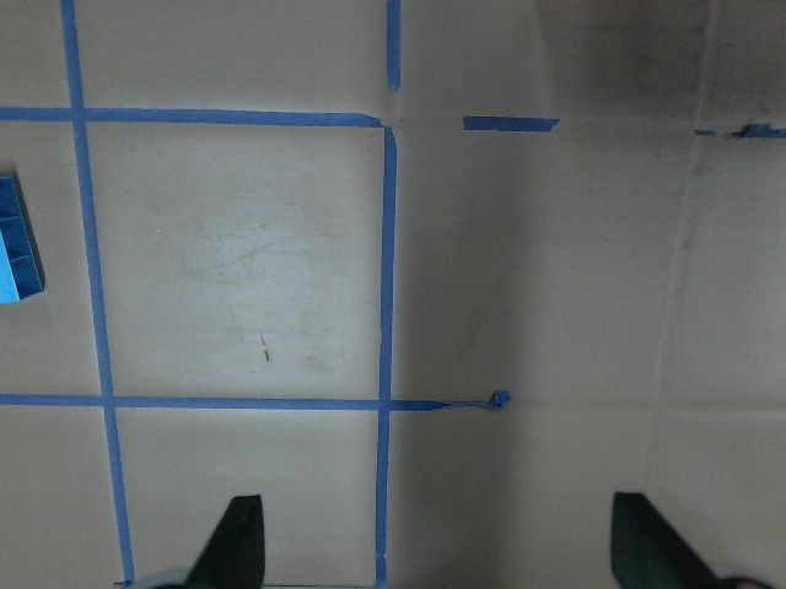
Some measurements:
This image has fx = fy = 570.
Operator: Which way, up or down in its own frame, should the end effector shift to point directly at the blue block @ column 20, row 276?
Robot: up
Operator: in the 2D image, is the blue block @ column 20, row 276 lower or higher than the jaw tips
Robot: higher
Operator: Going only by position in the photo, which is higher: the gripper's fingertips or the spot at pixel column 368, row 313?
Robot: the spot at pixel column 368, row 313
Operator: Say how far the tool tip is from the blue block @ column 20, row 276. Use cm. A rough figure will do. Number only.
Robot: 43
